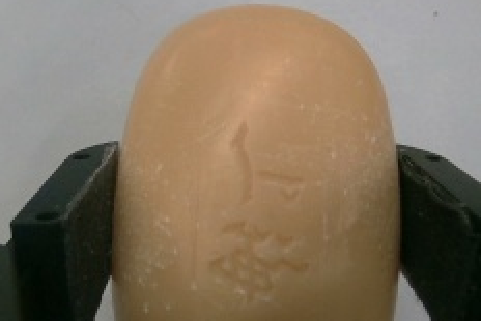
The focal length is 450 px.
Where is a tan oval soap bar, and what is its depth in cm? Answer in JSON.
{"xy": [256, 208], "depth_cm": 8.0}
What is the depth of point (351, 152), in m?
0.085
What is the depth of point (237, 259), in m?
0.079
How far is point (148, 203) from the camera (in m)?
0.085
